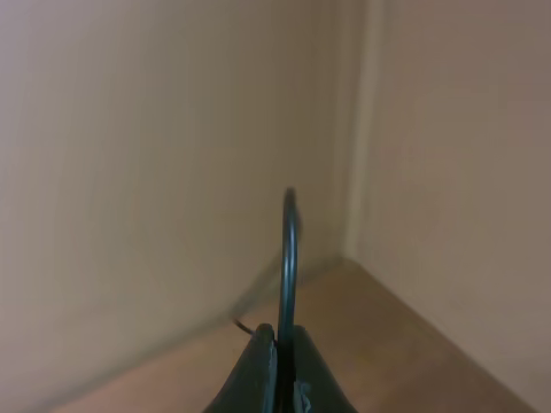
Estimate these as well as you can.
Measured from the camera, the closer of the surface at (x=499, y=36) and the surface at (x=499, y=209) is the surface at (x=499, y=36).
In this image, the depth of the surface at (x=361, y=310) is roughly 50.1 centimetres.
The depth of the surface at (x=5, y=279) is 34.0 centimetres.
